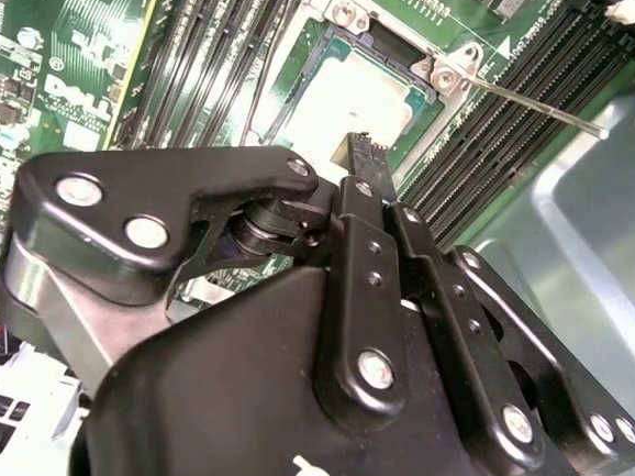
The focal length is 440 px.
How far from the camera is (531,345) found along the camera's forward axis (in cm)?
10.8

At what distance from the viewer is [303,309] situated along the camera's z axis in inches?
3.21

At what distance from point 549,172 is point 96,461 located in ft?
0.681

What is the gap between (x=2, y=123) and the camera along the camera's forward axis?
7.52 inches

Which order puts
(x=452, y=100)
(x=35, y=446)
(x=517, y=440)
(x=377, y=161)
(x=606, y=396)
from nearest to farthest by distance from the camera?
(x=517, y=440) < (x=606, y=396) < (x=377, y=161) < (x=452, y=100) < (x=35, y=446)

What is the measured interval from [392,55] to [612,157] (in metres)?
0.101

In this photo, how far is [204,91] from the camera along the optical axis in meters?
0.180

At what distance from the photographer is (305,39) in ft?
0.551

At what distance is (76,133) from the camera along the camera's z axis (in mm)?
194

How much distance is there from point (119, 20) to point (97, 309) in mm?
141

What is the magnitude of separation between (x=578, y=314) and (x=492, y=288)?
0.063m

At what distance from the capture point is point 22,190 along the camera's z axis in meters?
0.068

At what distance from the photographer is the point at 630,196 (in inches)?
6.37

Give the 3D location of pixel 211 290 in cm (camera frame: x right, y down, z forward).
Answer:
(-6.0, 3.0, 24.9)

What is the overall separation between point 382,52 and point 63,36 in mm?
125

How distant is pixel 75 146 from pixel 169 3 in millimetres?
85

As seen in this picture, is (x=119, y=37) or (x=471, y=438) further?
(x=119, y=37)

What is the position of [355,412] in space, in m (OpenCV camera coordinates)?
(0.005, 0.025, 0.063)

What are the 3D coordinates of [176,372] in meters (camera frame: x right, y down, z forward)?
(-0.019, 0.018, 0.059)

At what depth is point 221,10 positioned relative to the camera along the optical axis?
0.161 meters

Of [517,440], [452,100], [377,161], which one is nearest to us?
[517,440]

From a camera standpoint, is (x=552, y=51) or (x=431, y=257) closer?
(x=431, y=257)

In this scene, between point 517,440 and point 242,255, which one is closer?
point 517,440
